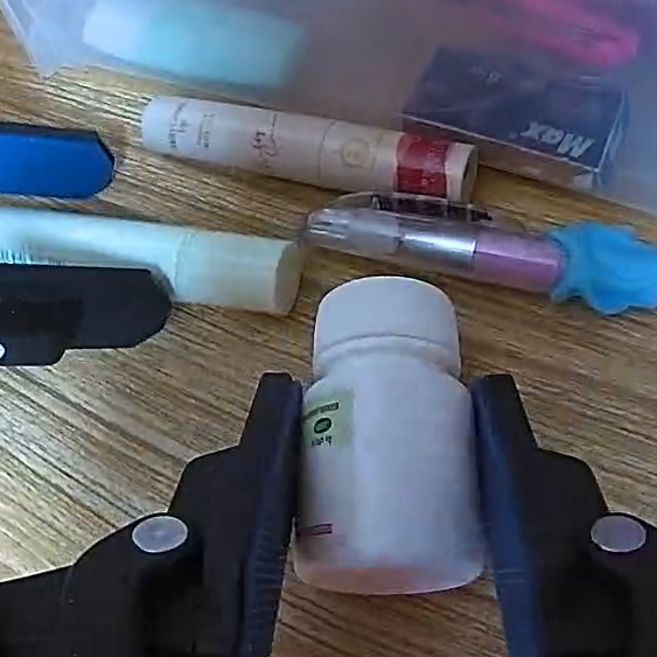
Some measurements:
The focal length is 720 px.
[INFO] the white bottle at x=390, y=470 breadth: 1.0 inches
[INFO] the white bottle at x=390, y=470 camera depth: 3.9 inches
